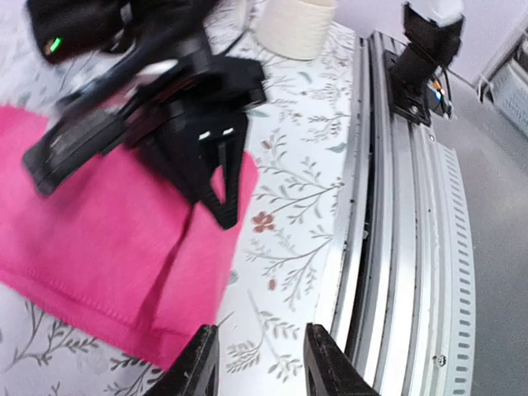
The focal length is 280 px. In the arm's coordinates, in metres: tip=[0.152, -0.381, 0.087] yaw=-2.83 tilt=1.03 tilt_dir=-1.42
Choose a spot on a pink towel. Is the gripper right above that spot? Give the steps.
Pink towel: at (112, 255)
Spot straight below the gripper: (228, 342)
Error right in the picture ≈ -0.081 m
Error up in the picture ≈ 0.048 m
Picture right, in the arm's axes = (cos(yaw), sin(yaw)) = (cos(-2.83), sin(-2.83)) = (-0.952, -0.307)
Picture up, in the arm's axes = (-sin(yaw), cos(yaw)) = (0.307, -0.952)
Move = error right · picture right + error up · picture up = -0.081 · (-0.952, -0.307) + 0.048 · (0.307, -0.952) = (0.092, -0.021) m
Target = tip + move = (0.152, -0.381) + (0.092, -0.021) = (0.244, -0.402) m
Distance to move = √(0.092² + (-0.021)²) = 0.094 m
Lined up (within 0.02 m)? 0.094 ≥ 0.02, so no
